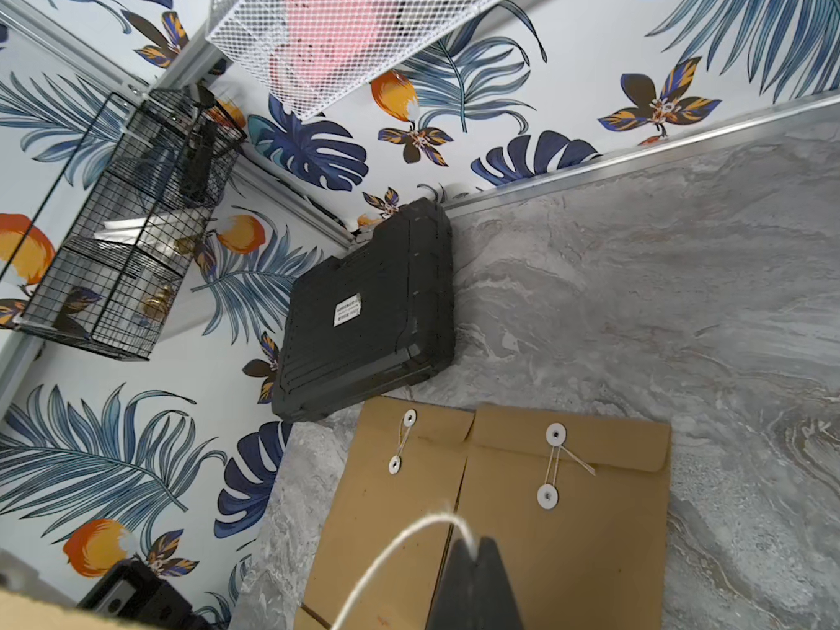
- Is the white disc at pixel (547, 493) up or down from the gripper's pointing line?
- The gripper should go down.
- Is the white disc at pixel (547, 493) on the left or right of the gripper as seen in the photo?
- That's right.
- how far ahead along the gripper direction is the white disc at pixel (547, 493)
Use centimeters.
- 27.3 cm more.
